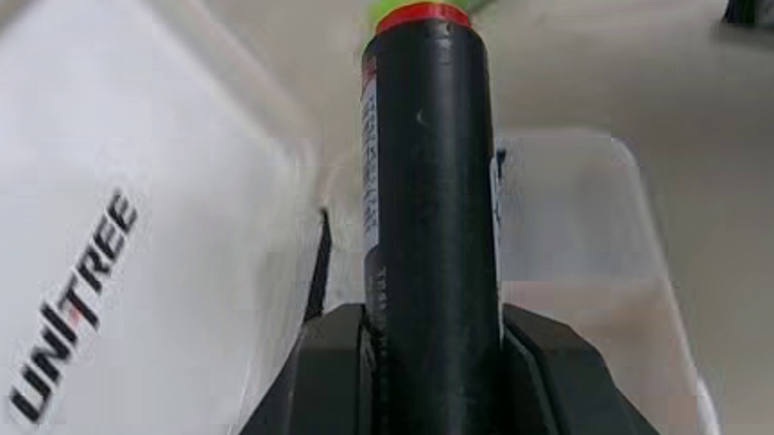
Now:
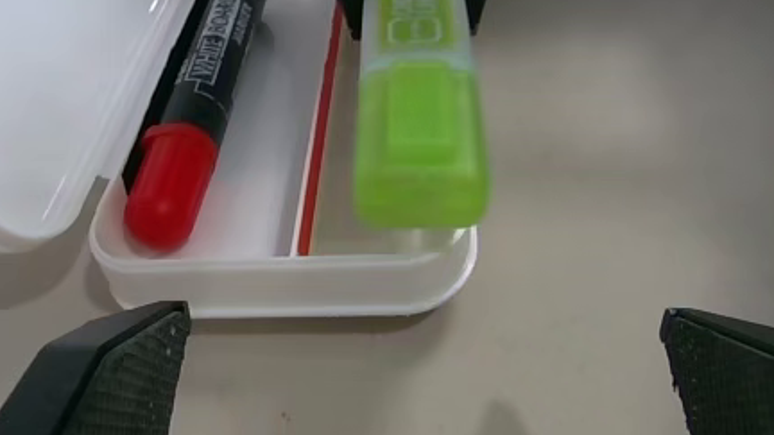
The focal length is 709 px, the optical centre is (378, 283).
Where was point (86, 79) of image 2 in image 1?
out of view
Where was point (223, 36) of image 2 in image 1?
hidden
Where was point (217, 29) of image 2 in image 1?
hidden
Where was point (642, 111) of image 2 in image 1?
out of view
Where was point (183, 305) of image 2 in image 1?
on the gripper
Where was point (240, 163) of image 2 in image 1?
out of view
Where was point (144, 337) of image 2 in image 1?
on the gripper
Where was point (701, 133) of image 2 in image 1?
out of view
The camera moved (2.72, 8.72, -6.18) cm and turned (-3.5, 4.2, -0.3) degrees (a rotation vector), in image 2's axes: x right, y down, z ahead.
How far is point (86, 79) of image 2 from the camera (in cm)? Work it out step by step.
Same point in image 1: out of view, so can't triangulate
Estimated depth ≈ 17.9 cm
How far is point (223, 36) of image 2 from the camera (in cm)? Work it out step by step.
Same point in image 1: hidden, so can't triangulate
Estimated depth ≈ 19.7 cm
